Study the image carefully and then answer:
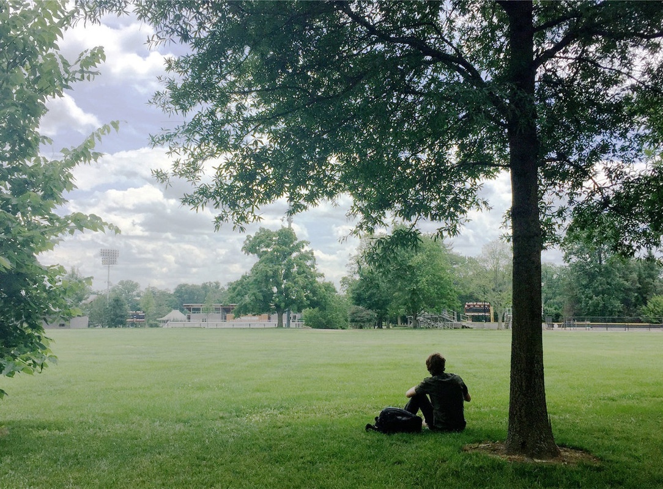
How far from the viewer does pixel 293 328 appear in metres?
65.6

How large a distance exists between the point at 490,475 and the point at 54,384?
1307 centimetres

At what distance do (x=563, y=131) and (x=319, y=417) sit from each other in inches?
253

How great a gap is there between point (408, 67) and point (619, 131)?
3818 mm

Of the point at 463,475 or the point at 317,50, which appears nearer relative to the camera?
the point at 463,475

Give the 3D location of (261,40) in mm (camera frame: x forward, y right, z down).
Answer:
(6684, -904, -2632)

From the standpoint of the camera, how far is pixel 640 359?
2203 cm

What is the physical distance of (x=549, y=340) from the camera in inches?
1468

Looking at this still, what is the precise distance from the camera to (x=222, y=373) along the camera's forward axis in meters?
16.6

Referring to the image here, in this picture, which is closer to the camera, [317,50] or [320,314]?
[317,50]

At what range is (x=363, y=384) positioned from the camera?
1377 cm

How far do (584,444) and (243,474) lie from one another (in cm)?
478

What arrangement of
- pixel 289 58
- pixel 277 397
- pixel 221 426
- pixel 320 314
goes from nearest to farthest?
pixel 289 58 < pixel 221 426 < pixel 277 397 < pixel 320 314

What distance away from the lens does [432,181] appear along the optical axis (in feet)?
26.1

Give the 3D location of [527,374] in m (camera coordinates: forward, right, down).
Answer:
(6.74, 2.55, 1.69)

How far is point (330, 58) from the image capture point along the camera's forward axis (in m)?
7.33

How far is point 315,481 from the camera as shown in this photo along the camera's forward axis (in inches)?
228

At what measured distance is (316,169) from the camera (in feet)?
26.7

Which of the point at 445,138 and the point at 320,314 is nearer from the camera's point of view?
the point at 445,138

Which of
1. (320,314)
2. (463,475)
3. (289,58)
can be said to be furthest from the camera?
(320,314)

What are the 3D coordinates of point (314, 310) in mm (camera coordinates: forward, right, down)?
(67438, -2190, 8559)

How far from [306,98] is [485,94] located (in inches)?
106

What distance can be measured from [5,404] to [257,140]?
877 centimetres
